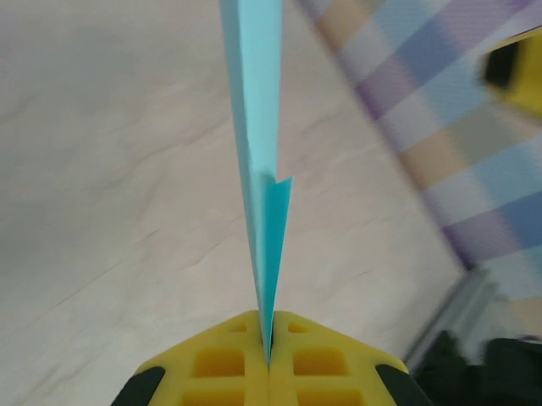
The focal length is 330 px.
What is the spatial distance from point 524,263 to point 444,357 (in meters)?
0.279

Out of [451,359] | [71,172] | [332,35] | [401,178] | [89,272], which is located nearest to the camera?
[89,272]

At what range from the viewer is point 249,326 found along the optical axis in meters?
0.080

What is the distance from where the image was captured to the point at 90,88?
354mm

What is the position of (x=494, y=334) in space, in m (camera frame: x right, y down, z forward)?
(0.399, 0.228, 0.576)

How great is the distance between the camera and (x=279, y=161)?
46.4 cm

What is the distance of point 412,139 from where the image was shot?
0.676 metres

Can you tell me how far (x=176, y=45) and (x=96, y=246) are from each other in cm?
29.8

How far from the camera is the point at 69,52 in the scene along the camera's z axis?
14.05 inches

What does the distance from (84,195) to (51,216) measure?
33mm

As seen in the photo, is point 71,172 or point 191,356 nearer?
point 191,356

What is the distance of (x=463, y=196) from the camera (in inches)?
25.14

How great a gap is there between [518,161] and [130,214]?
61.7 centimetres

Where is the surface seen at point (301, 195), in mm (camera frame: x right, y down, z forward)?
(49, -12, 460)

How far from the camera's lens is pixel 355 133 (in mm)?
598

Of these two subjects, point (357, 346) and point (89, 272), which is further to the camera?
point (89, 272)

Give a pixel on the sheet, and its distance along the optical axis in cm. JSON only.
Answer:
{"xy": [262, 152], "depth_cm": 6.9}

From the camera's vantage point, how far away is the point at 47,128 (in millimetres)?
314
